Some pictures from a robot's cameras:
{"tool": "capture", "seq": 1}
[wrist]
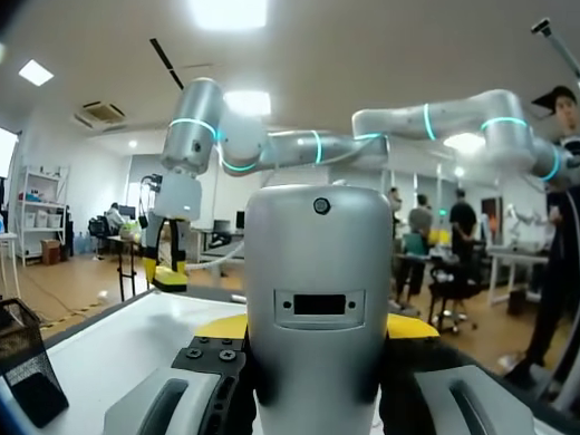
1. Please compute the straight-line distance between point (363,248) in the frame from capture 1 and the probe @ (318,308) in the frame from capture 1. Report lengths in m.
0.023 metres
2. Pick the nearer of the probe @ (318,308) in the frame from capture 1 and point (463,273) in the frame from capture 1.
the probe @ (318,308) in the frame from capture 1
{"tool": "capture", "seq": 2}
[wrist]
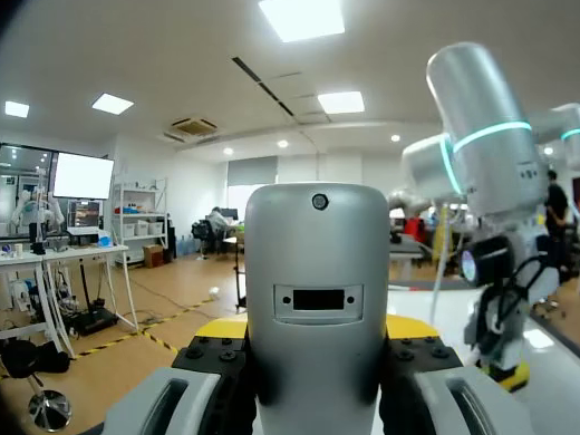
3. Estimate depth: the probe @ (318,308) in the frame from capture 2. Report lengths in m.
0.069 metres
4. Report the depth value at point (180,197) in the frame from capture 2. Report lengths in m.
4.990 metres
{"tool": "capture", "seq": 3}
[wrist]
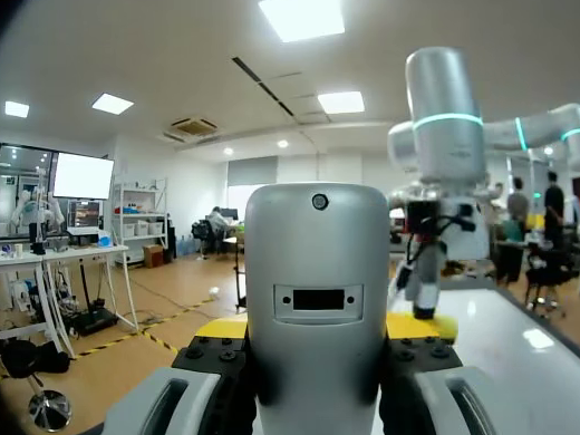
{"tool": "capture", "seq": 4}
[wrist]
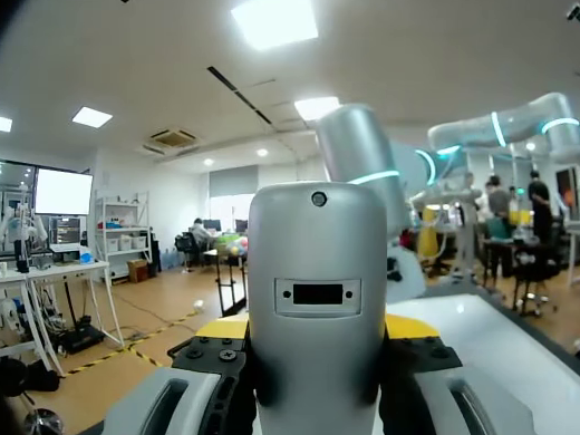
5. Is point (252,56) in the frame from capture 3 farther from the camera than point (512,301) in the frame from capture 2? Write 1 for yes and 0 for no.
1
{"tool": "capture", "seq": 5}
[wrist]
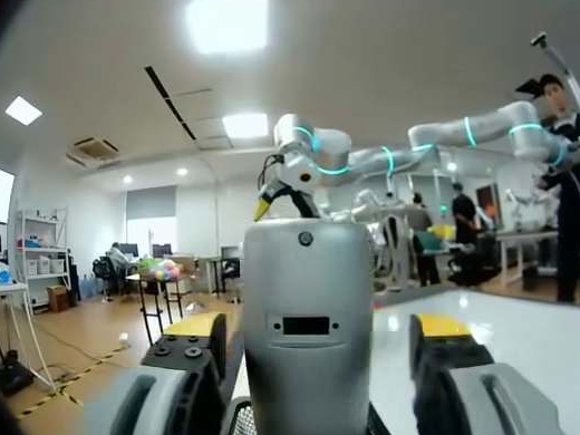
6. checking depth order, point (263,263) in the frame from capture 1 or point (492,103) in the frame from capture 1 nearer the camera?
point (263,263) in the frame from capture 1
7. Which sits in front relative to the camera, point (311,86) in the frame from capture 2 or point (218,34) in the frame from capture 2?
point (218,34) in the frame from capture 2
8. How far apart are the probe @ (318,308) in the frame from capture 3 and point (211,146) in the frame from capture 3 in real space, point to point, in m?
5.266 metres
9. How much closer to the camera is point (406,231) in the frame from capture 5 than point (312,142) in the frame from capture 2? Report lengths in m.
2.562 metres
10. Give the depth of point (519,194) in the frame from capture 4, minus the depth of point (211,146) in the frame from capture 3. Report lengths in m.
-2.034 metres
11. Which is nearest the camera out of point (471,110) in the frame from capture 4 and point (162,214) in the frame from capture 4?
point (471,110) in the frame from capture 4
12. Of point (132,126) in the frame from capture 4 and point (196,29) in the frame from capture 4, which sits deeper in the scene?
point (132,126) in the frame from capture 4
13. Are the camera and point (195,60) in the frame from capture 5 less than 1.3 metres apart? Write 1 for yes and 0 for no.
0
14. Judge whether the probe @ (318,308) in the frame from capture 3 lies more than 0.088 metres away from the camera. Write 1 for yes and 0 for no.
0
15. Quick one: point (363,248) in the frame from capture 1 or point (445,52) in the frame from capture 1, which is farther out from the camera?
point (445,52) in the frame from capture 1
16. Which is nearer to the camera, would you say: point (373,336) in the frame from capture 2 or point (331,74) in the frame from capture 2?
point (373,336) in the frame from capture 2
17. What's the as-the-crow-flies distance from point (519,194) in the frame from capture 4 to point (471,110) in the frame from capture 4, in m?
1.862 metres
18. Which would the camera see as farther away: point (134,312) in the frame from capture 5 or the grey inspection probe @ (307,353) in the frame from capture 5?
point (134,312) in the frame from capture 5
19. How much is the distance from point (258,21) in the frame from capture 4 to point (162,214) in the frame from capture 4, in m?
4.538 metres
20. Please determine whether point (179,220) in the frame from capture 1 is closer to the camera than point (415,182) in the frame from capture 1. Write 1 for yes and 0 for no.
1
